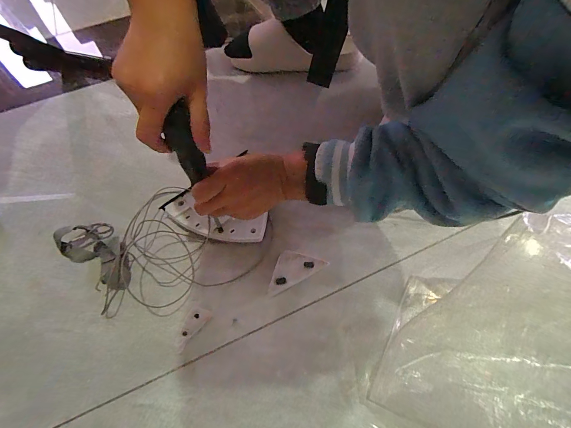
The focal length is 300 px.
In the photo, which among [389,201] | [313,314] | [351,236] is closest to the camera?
[389,201]

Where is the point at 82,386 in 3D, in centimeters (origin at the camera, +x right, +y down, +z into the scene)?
(-24.4, 20.7, 35.9)

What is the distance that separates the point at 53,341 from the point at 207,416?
0.741ft

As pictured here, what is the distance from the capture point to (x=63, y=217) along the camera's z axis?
48.4 centimetres

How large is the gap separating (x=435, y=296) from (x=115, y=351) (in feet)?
1.353

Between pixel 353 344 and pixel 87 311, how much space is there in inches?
13.93

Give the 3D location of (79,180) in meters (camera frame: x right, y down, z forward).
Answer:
(-0.359, -0.059, 0.521)

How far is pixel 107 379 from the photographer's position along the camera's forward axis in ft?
1.185

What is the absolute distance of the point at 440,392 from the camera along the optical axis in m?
0.332

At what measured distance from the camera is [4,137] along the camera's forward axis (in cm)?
57.6

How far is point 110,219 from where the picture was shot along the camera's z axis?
470 millimetres

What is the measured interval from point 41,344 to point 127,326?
0.357 feet

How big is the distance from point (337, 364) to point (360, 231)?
17.9 cm

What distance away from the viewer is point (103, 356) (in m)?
0.375

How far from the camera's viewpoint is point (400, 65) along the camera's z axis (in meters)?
0.217

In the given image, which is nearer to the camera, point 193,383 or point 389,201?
point 389,201

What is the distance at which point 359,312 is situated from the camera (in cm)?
38.5

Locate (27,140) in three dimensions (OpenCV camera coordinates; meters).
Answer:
(-0.497, -0.142, 0.576)

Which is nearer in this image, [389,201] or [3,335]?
[389,201]

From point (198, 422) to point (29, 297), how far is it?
0.976 feet

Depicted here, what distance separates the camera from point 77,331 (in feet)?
1.282

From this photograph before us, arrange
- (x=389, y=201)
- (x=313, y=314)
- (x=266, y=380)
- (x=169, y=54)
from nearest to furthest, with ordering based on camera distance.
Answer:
(x=169, y=54), (x=389, y=201), (x=266, y=380), (x=313, y=314)

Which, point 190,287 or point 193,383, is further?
point 190,287
